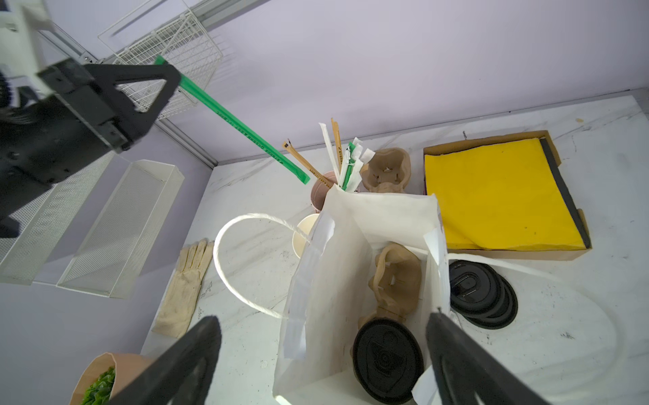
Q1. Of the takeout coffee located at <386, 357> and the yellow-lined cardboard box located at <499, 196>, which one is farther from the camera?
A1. the yellow-lined cardboard box

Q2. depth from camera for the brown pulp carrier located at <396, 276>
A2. approx. 436mm

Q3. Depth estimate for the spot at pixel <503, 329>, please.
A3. approx. 354mm

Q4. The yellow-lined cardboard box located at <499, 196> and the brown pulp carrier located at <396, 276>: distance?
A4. approx. 228mm

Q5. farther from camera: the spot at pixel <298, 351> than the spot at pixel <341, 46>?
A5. no

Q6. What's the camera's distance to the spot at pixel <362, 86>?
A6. approx. 536mm

